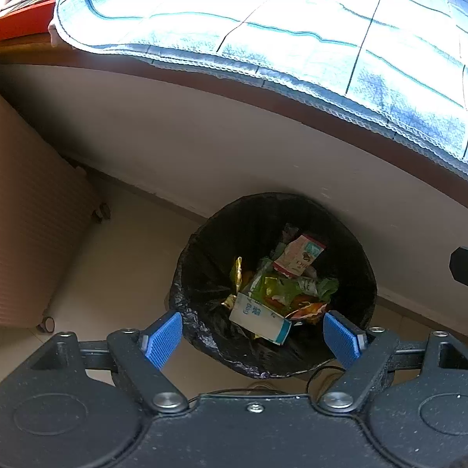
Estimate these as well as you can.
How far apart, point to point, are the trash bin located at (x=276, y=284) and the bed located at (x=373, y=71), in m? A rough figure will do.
About 0.44 m.
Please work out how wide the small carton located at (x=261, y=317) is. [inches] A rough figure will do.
2 in
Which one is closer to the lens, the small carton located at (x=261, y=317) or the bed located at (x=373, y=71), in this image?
The bed is closer.
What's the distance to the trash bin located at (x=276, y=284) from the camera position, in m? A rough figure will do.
0.57 m.
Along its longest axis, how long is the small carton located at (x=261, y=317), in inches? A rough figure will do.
close to 5 in
